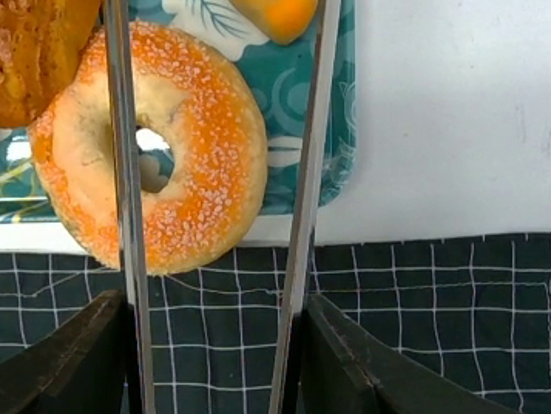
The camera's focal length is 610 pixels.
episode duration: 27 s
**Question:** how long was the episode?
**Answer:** The episode lasted 27 s.

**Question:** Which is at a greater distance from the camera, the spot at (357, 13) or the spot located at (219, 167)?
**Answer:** It's the spot at (357, 13).

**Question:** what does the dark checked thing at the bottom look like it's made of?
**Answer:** It looks like woven fabric.

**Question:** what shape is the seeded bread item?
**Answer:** round ring with a center hole

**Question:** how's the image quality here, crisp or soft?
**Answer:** a bit soft and grainy

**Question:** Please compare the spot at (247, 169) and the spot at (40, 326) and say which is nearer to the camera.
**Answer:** The spot at (247, 169) is nearer the lens.

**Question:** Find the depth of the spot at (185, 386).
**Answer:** 0.26 metres.

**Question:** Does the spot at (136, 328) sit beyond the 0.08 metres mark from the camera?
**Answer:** Yes

